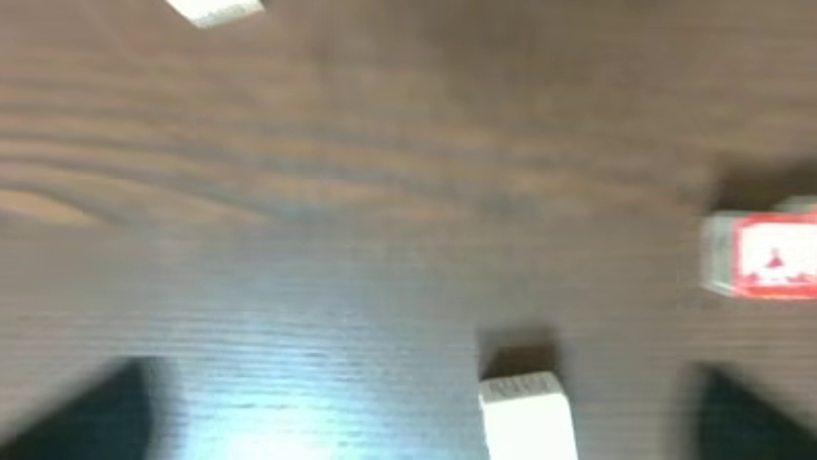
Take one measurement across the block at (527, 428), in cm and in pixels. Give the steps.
Physical size ≈ 3.2 cm
Opposite edges: (485, 435), (570, 421)
Size in pixels = √((570 - 485)² + (435 - 421)²) = 86 px
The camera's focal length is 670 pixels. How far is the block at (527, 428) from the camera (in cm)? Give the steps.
Distance = focal length · physical size / size in pixels = 670 · 3.2 / 86 = 24.9 cm
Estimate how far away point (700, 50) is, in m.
0.283
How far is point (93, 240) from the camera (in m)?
0.281
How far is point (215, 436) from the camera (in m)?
0.276
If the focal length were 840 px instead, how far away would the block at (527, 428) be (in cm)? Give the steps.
Distance = focal length · physical size / size in pixels = 840 · 3.2 / 86 = 31.3 cm
